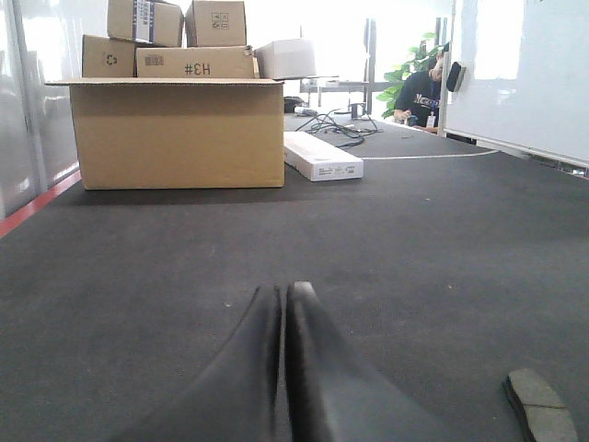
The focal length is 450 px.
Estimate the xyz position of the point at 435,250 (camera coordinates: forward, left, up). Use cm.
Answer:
(68.3, -23.0, -7.5)

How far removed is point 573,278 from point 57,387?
1.999ft

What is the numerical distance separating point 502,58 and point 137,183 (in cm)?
124.5

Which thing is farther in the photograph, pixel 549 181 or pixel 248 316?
pixel 549 181

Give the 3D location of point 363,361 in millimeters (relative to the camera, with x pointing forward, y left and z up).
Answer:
(87, -16, -31)

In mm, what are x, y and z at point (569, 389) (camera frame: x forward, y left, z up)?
(388, -245, -161)

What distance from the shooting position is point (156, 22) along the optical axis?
1.089 meters

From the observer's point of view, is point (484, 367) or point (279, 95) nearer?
point (484, 367)

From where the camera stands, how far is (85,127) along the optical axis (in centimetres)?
97.8

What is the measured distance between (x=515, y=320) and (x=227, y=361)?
497 millimetres

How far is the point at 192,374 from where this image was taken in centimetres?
39.8

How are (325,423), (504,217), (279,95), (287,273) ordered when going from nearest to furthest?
(325,423) → (287,273) → (504,217) → (279,95)

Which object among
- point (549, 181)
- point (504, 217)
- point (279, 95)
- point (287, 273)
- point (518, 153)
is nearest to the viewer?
point (287, 273)

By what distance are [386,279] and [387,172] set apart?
66.6cm

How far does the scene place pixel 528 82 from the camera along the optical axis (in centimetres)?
139.2

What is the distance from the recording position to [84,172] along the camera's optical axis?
39.68 inches

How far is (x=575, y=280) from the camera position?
58.7 centimetres

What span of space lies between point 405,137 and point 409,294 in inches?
54.71

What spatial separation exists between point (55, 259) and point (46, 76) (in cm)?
66.4

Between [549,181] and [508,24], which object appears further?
[508,24]

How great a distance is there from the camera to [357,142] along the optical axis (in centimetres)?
170.2

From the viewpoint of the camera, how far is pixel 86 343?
0.455 metres

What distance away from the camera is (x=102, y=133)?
98.4 cm
